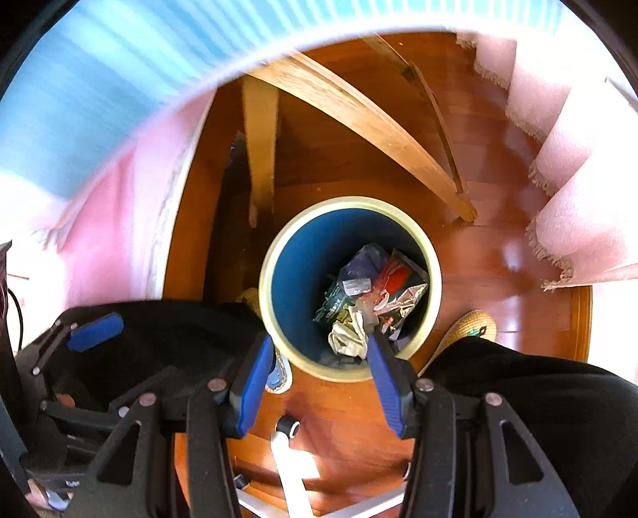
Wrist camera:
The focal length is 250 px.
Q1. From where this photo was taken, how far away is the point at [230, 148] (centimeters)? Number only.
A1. 55.7

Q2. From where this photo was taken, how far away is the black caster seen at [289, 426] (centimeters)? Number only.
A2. 50.2

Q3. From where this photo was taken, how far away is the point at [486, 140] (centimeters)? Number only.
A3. 48.9

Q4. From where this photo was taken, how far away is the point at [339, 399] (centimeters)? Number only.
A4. 51.7

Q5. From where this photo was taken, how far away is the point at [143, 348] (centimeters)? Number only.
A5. 24.8

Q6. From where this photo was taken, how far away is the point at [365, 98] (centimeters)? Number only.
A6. 19.5

